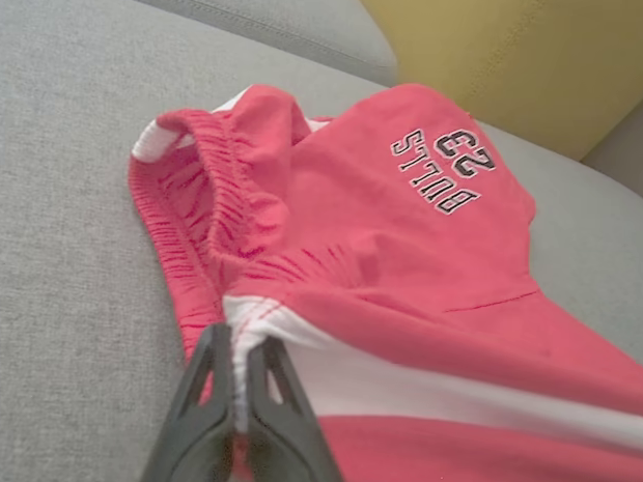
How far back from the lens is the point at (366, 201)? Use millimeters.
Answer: 292 mm
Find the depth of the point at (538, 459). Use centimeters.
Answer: 13.2 cm
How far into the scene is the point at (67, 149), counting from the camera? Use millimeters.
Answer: 223 mm
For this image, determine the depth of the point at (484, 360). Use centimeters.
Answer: 12.1 cm
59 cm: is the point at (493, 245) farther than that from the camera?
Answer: no
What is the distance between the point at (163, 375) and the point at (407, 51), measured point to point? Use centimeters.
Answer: 75.8 cm
